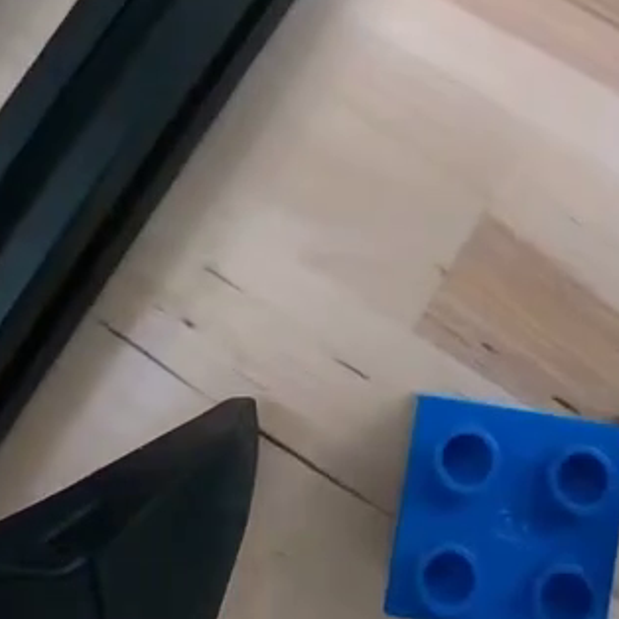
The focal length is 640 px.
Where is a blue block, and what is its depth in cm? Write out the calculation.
Position in the image: (517, 472)
Edge pixels: (400, 504), (618, 539)
Size in pixels = sqrt((618 - 400)^2 + (539 - 504)^2) = 221 px
Physical size: about 3.1 cm
Depth = focal length * physical size / size in pixels = 640 * 3.1 / 221 = 9.0 cm
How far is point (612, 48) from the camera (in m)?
0.12
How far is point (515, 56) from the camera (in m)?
0.12
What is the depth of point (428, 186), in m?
0.11
